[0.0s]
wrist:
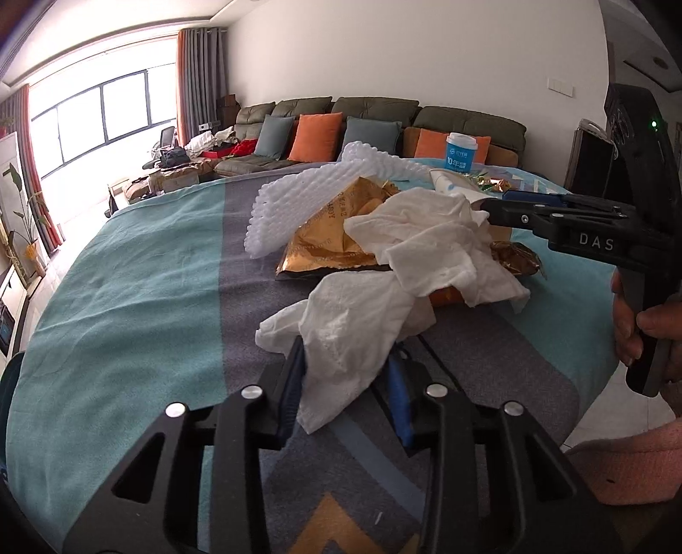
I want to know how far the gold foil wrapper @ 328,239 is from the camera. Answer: Relative to the camera, the gold foil wrapper @ 328,239 sits at a depth of 164 mm.
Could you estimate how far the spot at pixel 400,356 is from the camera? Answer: The spot at pixel 400,356 is at a depth of 97 mm.
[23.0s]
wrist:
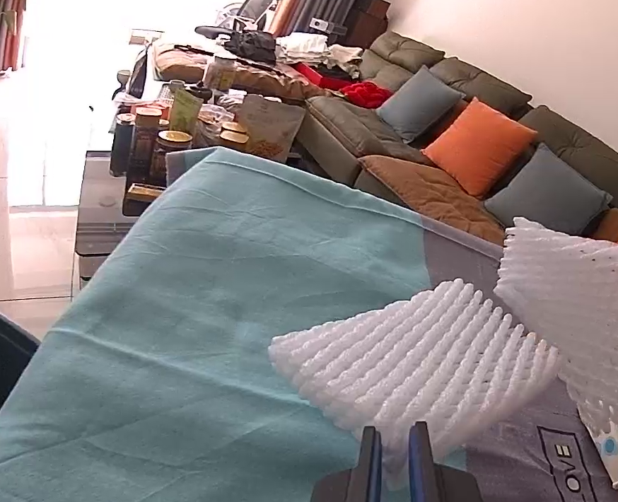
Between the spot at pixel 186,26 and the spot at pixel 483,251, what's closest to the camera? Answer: Depth-wise, of the spot at pixel 186,26 and the spot at pixel 483,251, the nearer is the spot at pixel 483,251.
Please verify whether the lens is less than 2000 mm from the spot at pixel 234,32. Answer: no
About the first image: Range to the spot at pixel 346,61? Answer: In camera coordinates, the spot at pixel 346,61 has a depth of 1662 mm.
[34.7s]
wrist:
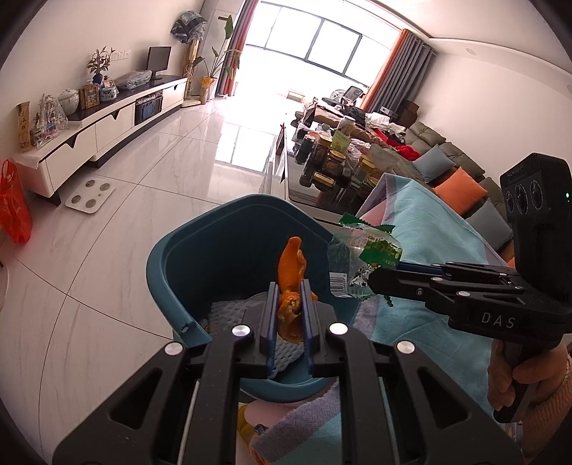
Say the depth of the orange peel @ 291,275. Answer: The z-distance from the camera to the orange peel @ 291,275 is 140 mm.
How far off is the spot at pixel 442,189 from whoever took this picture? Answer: Along the camera's viewing axis, the spot at pixel 442,189 is 1661 mm out.
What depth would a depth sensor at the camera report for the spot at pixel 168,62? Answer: The camera depth at the spot at pixel 168,62 is 1653 mm.
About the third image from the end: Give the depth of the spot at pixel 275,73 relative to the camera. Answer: From the lens, the spot at pixel 275,73 is about 2193 mm away.
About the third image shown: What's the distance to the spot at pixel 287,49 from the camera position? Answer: The distance from the camera to the spot at pixel 287,49 is 3516 mm.
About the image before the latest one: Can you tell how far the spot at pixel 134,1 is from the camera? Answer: Measured from the camera, the spot at pixel 134,1 is 3827 mm away.
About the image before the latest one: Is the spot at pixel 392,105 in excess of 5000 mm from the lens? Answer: no
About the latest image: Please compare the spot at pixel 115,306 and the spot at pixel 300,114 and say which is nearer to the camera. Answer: Of the spot at pixel 115,306 and the spot at pixel 300,114, the one in front from the camera's view is the spot at pixel 115,306.
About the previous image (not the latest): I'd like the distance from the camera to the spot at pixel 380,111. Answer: The spot at pixel 380,111 is at a depth of 2345 mm.
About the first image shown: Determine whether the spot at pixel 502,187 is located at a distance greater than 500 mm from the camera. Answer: no
